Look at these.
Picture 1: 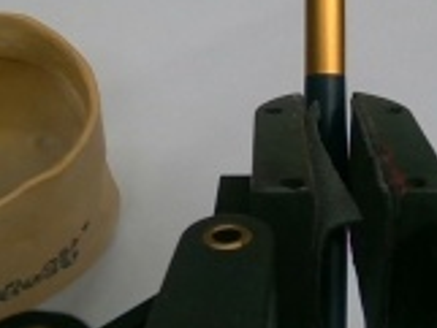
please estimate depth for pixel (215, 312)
6.1cm

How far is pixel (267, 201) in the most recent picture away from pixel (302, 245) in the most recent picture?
0.7cm

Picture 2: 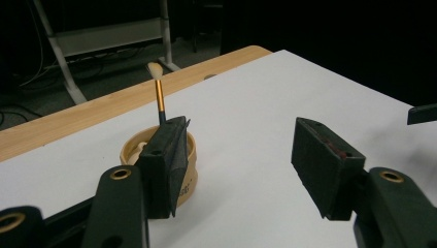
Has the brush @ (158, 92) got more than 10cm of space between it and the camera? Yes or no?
Yes

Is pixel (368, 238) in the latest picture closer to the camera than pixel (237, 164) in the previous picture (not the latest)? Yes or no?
Yes

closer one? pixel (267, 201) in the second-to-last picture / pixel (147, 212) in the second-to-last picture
Pixel (267, 201) in the second-to-last picture

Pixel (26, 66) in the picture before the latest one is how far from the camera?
19.2cm

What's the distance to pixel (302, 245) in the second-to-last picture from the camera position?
7.7cm

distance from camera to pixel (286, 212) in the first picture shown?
7.6cm

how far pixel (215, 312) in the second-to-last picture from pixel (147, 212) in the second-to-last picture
17.8cm

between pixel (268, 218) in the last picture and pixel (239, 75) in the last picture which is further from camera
Pixel (239, 75) in the last picture

